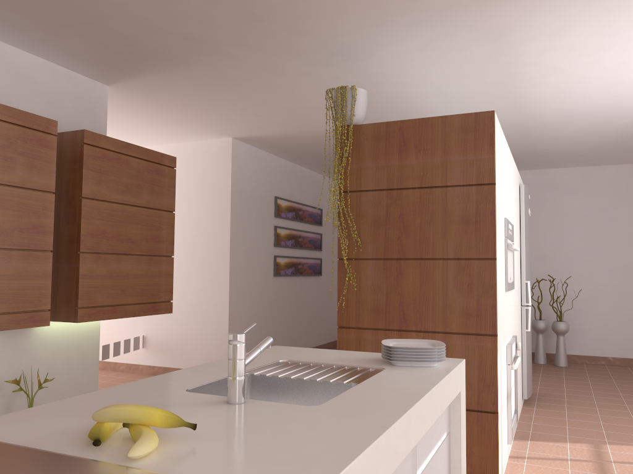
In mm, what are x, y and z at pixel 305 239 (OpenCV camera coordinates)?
(-151, 29, 7225)

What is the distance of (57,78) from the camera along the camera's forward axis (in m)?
3.68

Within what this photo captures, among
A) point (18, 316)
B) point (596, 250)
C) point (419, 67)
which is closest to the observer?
point (18, 316)

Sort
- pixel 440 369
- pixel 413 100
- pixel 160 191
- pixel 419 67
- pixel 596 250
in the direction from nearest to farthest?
pixel 440 369, pixel 419 67, pixel 160 191, pixel 413 100, pixel 596 250

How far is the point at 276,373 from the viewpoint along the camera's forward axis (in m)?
1.81

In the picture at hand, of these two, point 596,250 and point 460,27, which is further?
point 596,250

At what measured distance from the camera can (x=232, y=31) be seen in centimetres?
314

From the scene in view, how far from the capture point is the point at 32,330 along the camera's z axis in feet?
11.4

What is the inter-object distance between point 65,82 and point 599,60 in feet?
11.6

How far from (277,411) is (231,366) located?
0.55 ft

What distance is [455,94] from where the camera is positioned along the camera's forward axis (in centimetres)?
423

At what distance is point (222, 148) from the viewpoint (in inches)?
224

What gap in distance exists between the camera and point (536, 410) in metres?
4.49

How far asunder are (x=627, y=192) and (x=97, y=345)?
6298 millimetres

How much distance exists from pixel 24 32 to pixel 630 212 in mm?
6707

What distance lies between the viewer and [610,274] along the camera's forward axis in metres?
6.83

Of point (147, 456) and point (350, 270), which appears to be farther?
point (350, 270)

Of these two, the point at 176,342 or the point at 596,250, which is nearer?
the point at 176,342

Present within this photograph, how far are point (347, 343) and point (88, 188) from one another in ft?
6.13

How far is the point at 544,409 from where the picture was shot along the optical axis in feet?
14.9

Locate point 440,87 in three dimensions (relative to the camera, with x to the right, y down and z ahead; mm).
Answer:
(921, -1109, 4072)

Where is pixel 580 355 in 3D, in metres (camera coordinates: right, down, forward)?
(3.32, 1.50, 6.91)

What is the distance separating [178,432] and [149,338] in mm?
5093
